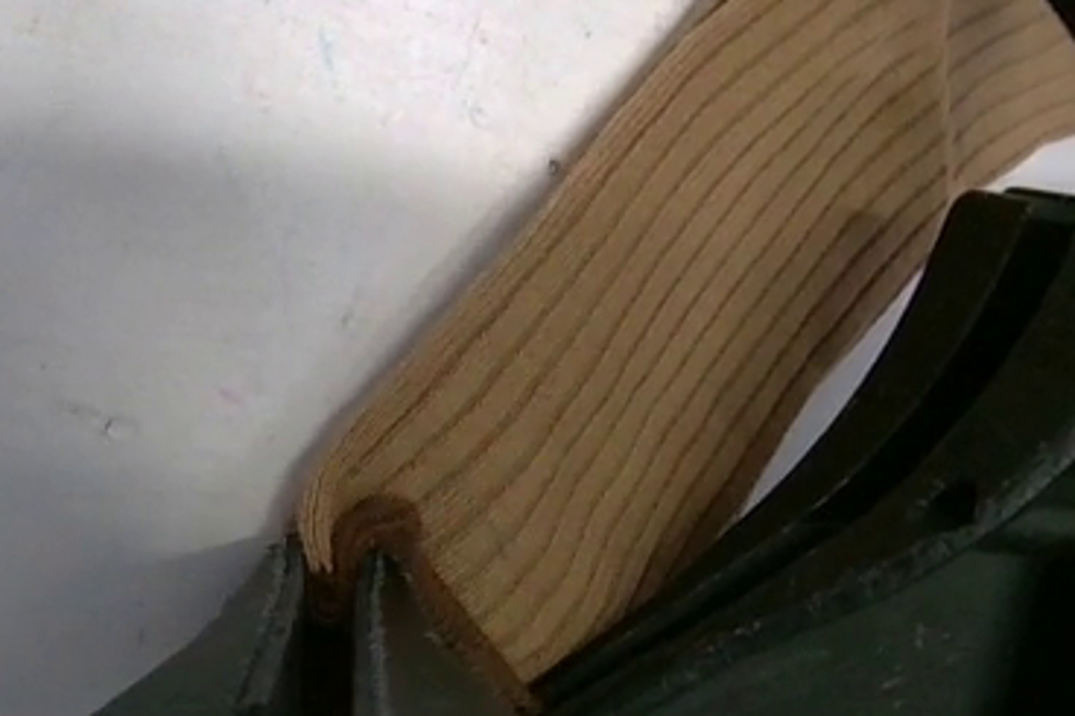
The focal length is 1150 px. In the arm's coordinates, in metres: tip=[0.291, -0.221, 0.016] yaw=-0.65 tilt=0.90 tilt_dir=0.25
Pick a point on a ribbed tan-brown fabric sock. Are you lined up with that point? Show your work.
Ribbed tan-brown fabric sock: at (591, 410)
Where the gripper would land, going straight down: (313, 565)
Gap right in the picture ≈ 0.046 m
Gap up in the picture ≈ 0.017 m
Picture right, in the arm's axes = (cos(yaw), sin(yaw)) = (cos(-0.65), sin(-0.65)) = (0.796, -0.605)
Picture up, in the arm's axes = (-sin(yaw), cos(yaw)) = (0.605, 0.796)
Move = gap right · picture right + gap up · picture up = 0.046 · (0.796, -0.605) + 0.017 · (0.605, 0.796) = (0.047, -0.014) m
Goal = tip + move = (0.291, -0.221) + (0.047, -0.014) = (0.338, -0.235) m
Distance to move = √(0.047² + (-0.014)²) = 0.049 m
Lined up (within 0.02 m)? 0.049 ≥ 0.02, so no
